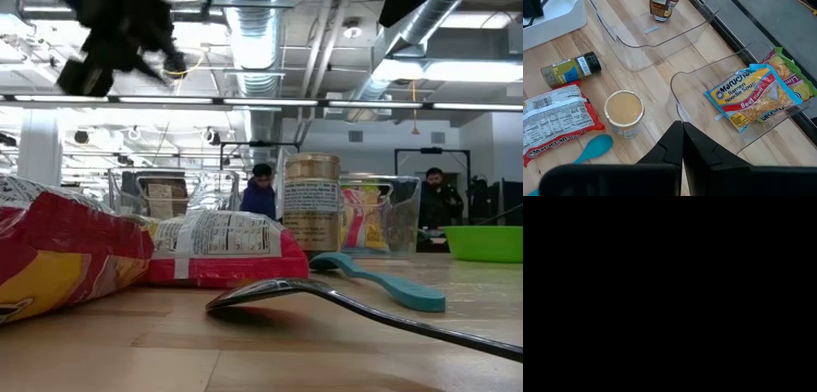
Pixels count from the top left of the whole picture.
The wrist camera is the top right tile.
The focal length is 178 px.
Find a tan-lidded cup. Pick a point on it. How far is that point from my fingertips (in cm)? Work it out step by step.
Where the fingertips would meet: pixel (683, 128), depth ≈ 10.9 cm
Tan-lidded cup: pixel (624, 111), depth ≈ 26.3 cm
Forward = object depth − fingertip depth = 26.3 − 10.9 = 15.4 cm
Right of the fingertips ≈ -7.3 cm
Down from the fingertips ≈ 0.1 cm
Total distance = √(forward² + right² + down²) = √(15.4² + (-7.3)² + 0.1²) = 17.0 cm
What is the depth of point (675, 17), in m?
0.508
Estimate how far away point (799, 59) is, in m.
1.855
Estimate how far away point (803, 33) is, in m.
2.034
